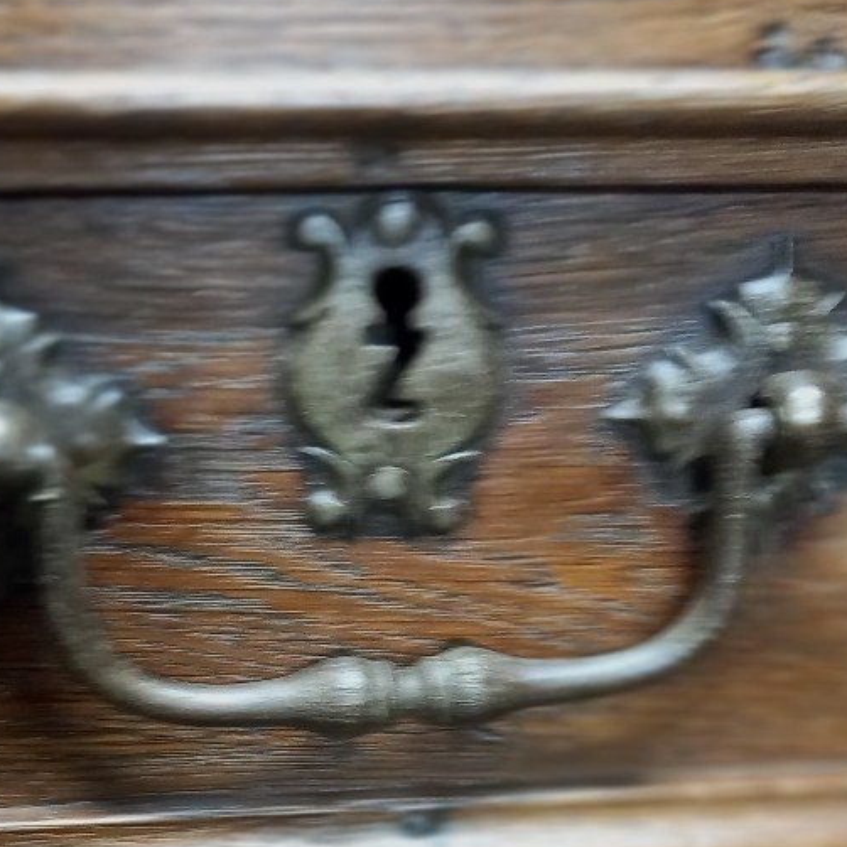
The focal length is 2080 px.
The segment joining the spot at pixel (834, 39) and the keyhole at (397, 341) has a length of 6.2 cm.
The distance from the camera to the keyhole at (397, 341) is 25.5 cm.
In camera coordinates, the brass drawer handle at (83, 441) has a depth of 24.6 cm.
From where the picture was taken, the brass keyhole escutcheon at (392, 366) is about 25.4 cm away.
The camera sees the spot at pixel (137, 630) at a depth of 26.5 cm.
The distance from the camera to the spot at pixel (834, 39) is 24.2 cm.
